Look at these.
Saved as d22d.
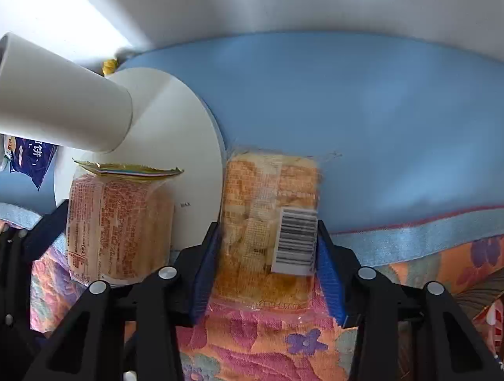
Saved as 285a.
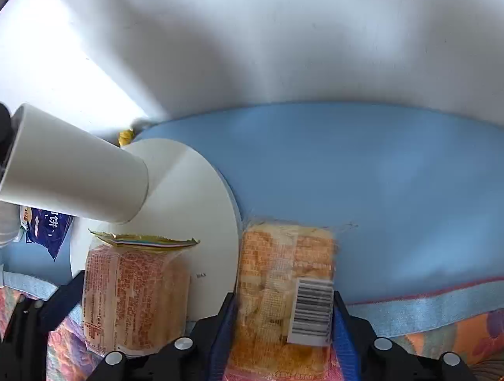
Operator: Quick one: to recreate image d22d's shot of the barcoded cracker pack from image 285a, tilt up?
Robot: No
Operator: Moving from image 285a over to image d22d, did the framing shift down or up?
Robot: Down
